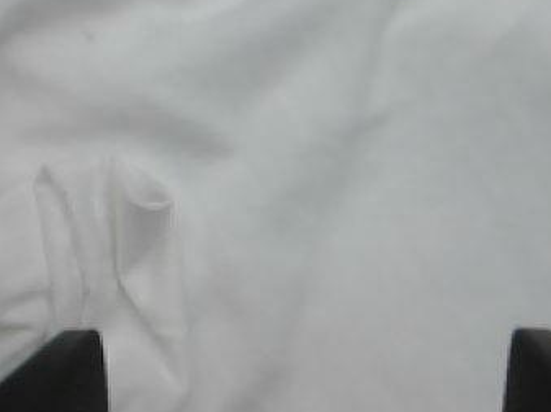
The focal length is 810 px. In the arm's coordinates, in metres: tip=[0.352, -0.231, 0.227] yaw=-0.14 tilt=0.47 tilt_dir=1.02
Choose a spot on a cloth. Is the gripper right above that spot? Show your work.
Cloth: pixel (300, 108)
Spot straight below the gripper: (227, 305)
Offset right in the image ~ 0.024 m
Offset up in the image ~ 0.061 m
Image right, in the arm's axes = (cos(yaw), sin(yaw)) = (cos(-0.14), sin(-0.14)) = (0.990, -0.140)
Image up, in the arm's axes = (-sin(yaw), cos(yaw)) = (0.140, 0.990)
Move = offset right * image right + offset up * image up = 0.024 * (0.990, -0.140) + 0.061 * (0.140, 0.990) = (0.032, 0.057) m
Goal = tip + move = (0.352, -0.231) + (0.032, 0.057) = (0.384, -0.174) m
Distance to move = sqrt(0.032**2 + 0.057**2) = 0.065 m
Lined up (within 0.02 m)? 0.065 >= 0.02, so no
